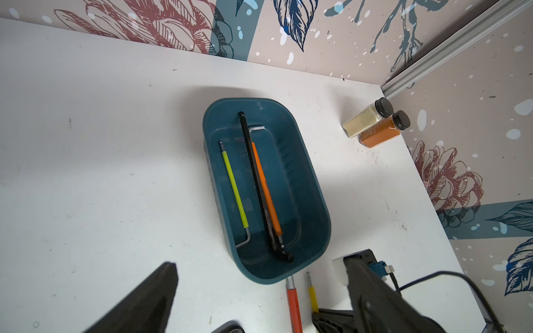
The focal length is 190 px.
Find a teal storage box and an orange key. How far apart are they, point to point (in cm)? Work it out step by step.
Teal storage box: at (309, 196), depth: about 31.7 cm
Orange key: at (266, 190), depth: about 31.9 cm
Gap in the image plane: about 7.2 cm
Depth gap = 31.9 - 31.7 = 0.2 cm
Straight-line distance = sqrt(gap in the image plane^2 + depth gap^2) = sqrt(7.2^2 + 0.2^2) = 7.2 cm
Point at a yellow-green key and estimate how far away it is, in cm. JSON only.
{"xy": [234, 187], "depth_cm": 30.6}
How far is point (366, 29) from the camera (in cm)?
47.1
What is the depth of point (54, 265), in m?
0.20
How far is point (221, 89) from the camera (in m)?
0.37
